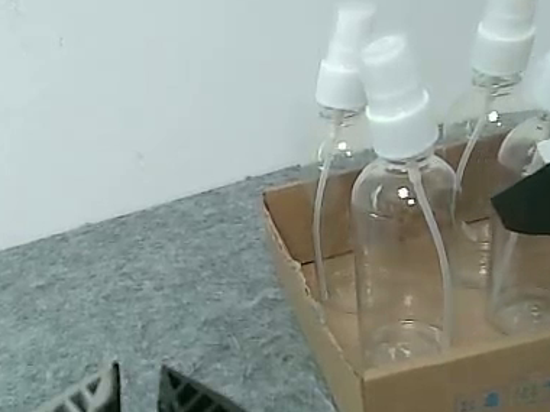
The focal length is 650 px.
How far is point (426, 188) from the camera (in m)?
0.251
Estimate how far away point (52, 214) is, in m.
0.480
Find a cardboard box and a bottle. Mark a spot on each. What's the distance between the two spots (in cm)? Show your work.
Cardboard box: at (500, 389), depth ≈ 23.7 cm
Bottle: at (403, 191), depth ≈ 25.1 cm
Offset across the image ≈ 7.9 cm
Depth offset = 25.1 - 23.7 = 1.4 cm
Distance = √(offset across the image² + depth offset²) = √(7.9² + 1.4²) = 8.0 cm
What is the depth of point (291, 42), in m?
0.454
